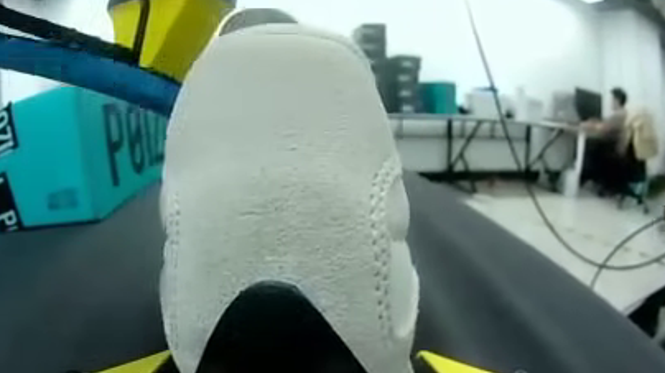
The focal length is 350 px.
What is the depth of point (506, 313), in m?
0.160
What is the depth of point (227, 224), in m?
0.077
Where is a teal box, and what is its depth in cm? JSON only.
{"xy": [58, 156], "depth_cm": 31.4}
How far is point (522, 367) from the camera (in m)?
0.121
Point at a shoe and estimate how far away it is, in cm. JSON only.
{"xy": [282, 168], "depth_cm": 7.6}
